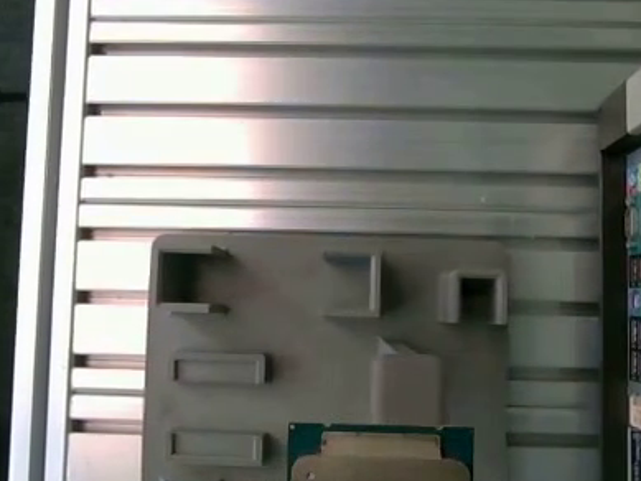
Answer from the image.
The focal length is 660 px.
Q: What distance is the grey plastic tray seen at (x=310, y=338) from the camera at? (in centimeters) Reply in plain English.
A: 39.4 centimeters.
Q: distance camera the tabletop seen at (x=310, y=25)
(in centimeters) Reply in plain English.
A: The tabletop seen at (x=310, y=25) sits about 42.2 centimeters away.
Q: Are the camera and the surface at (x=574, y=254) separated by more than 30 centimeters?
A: yes
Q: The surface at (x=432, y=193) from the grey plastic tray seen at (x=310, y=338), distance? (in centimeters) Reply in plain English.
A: Looks like 11.6 centimeters.
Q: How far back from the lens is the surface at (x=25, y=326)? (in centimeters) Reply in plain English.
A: That's 41.2 centimeters.
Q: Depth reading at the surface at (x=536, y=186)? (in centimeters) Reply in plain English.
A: Roughly 40.2 centimeters from the viewpoint.
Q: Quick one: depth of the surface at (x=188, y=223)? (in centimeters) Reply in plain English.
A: Approximately 41.3 centimeters.
